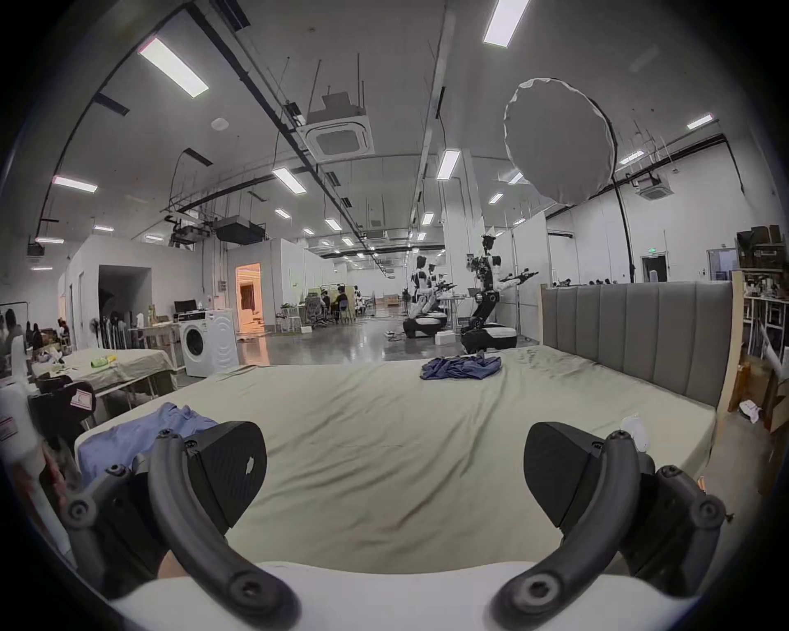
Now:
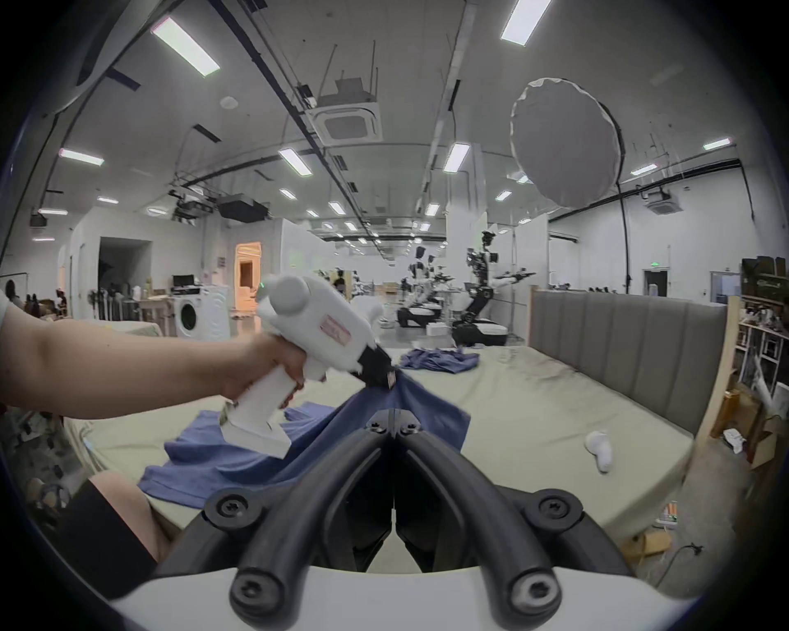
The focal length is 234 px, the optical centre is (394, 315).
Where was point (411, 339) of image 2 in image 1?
[420, 350]
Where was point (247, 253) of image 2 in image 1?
[247, 275]
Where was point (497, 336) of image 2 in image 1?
[507, 339]
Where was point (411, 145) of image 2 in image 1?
[402, 156]
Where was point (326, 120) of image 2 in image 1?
[317, 136]
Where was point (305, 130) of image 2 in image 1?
[297, 147]
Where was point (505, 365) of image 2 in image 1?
[526, 365]
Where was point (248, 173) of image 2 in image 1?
[242, 194]
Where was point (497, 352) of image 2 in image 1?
[515, 353]
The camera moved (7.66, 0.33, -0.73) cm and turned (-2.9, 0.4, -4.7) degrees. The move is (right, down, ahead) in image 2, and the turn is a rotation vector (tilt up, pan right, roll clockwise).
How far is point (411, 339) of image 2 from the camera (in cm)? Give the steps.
Match in image 1: (420, 350)
Lens distortion: small
Without the rotation = (420, 350) rotated by (2.9, -0.4, 4.7) degrees = (416, 340)
Parallax in x = 416 − 411 = 5 px, too small to triangulate
Depth ≈ 359.8 cm
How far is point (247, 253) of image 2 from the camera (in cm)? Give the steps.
Match in image 1: (247, 275)
Lens distortion: too large to triangulate
Depth ≈ 703.8 cm
